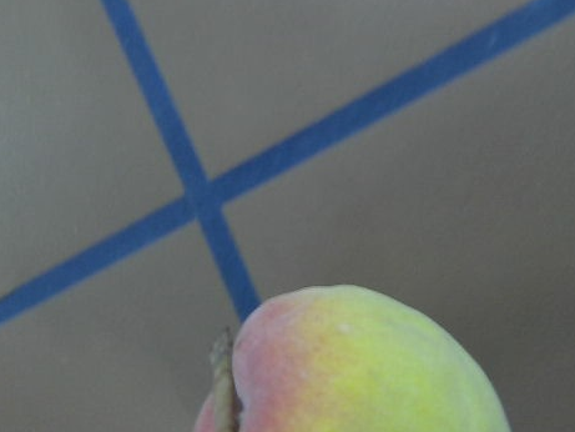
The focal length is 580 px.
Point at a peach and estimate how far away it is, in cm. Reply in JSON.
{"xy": [346, 372], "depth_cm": 12.6}
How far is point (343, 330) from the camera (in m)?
0.135
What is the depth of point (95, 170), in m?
0.219
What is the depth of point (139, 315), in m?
0.212
